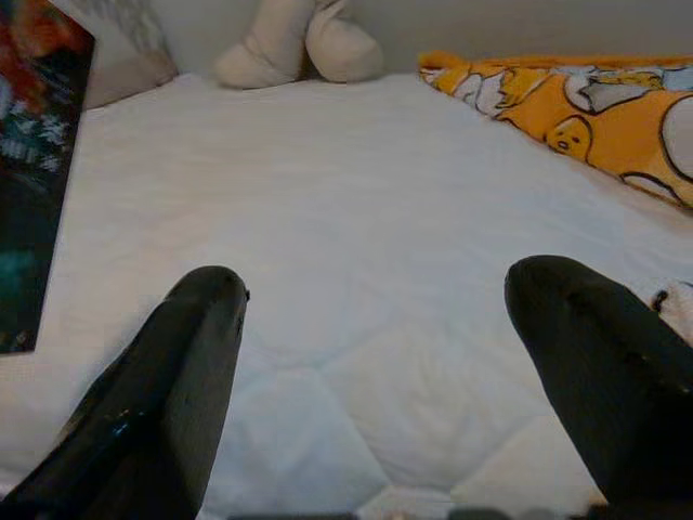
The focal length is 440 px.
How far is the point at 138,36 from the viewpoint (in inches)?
48.51

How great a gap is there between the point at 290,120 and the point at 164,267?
1.729 ft

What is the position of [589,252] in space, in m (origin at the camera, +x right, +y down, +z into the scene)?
(0.229, -0.001, 0.408)

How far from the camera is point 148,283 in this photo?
42.0 centimetres

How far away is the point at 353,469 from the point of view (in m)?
0.271

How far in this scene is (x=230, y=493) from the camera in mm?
273

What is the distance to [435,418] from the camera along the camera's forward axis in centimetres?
28.2

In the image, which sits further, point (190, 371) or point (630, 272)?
point (630, 272)

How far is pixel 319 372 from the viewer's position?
316 mm

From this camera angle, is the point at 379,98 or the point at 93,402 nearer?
the point at 93,402

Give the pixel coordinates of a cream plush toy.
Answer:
(292, 43)

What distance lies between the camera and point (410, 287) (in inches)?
15.12

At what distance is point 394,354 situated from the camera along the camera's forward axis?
1.054 ft

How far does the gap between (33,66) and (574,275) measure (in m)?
0.299

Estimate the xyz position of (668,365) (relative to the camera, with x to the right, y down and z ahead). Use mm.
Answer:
(46, 16, 61)

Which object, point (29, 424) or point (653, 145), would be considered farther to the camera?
point (653, 145)

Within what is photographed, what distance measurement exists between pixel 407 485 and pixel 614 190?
440 millimetres

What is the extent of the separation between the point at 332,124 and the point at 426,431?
682mm
